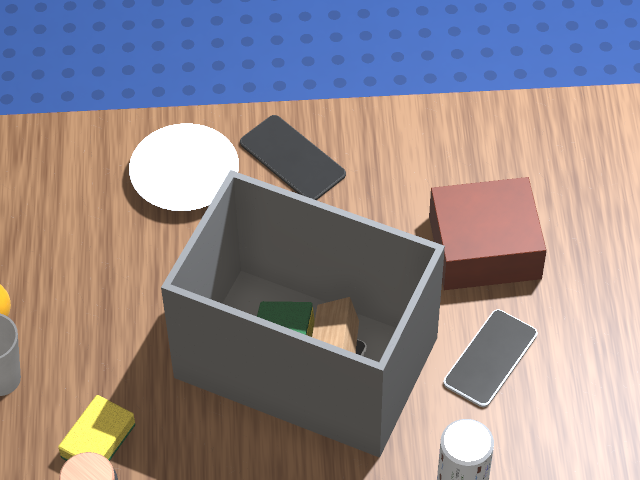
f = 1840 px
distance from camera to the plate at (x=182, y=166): 2.67 meters
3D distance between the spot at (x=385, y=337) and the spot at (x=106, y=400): 0.39 meters
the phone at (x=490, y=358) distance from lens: 2.47 meters
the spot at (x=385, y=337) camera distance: 2.50 meters
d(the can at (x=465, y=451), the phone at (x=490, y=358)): 0.24 meters
